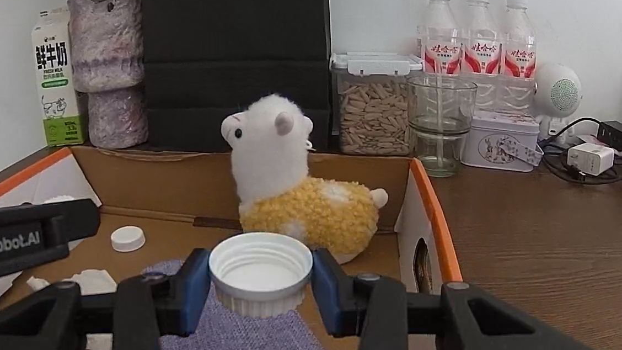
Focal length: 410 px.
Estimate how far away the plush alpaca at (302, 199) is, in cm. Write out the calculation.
Actual size ≈ 14.0 cm
Opposite edges: (222, 122), (358, 252)
Apparent size = √((358 − 222)² + (252 − 122)²) = 188 px
Depth = focal length × actual size ÷ apparent size = 410 × 14.0 ÷ 188 = 30.5 cm
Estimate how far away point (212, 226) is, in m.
0.368
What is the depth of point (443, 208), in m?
0.383
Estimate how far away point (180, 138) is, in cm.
56.9
